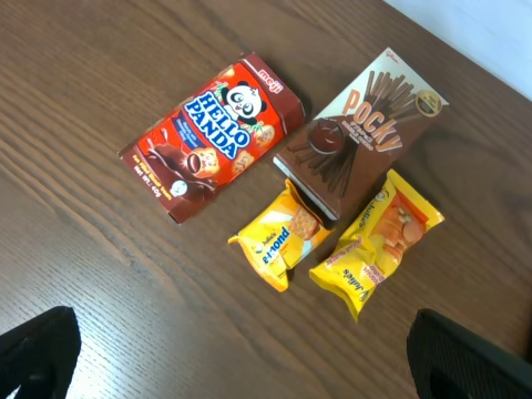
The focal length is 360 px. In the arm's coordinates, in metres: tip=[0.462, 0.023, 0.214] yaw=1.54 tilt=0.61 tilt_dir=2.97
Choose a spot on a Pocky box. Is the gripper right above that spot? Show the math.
Pocky box: pixel (360, 133)
Where the gripper would land: (215, 274)
Offset right in the picture ≈ 0.121 m
Offset up in the picture ≈ 0.122 m
Picture right, in the arm's axes = (cos(yaw), sin(yaw)) = (cos(1.54), sin(1.54)) = (0.031, 1.000)
Picture up, in the arm's axes = (-sin(yaw), cos(yaw)) = (-1.000, 0.031)
Move = offset right × picture right + offset up × picture up = 0.121 × (0.031, 1.000) + 0.122 × (-1.000, 0.031) = (-0.118, 0.125) m
Target = tip + move = (0.462, 0.023) + (-0.118, 0.125) = (0.344, 0.148) m
Length of the move = √((-0.118)² + 0.125²) = 0.172 m
Lined up (within 0.02 m)? 0.172 ≥ 0.02, so no
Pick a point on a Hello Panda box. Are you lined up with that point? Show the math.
Hello Panda box: pixel (214, 134)
Where the gripper would land: (215, 274)
Offset right in the picture ≈ -0.004 m
Offset up in the picture ≈ 0.112 m
Picture right, in the arm's axes = (cos(yaw), sin(yaw)) = (cos(1.54), sin(1.54)) = (0.031, 1.000)
Picture up, in the arm's axes = (-sin(yaw), cos(yaw)) = (-1.000, 0.031)
Move = offset right × picture right + offset up × picture up = -0.004 × (0.031, 1.000) + 0.112 × (-1.000, 0.031) = (-0.112, -0.001) m
Target = tip + move = (0.462, 0.023) + (-0.112, -0.001) = (0.350, 0.022) m
Length of the move = √((-0.112)² + (-0.001)²) = 0.112 m
Lined up (within 0.02 m)? 0.112 ≥ 0.02, so no
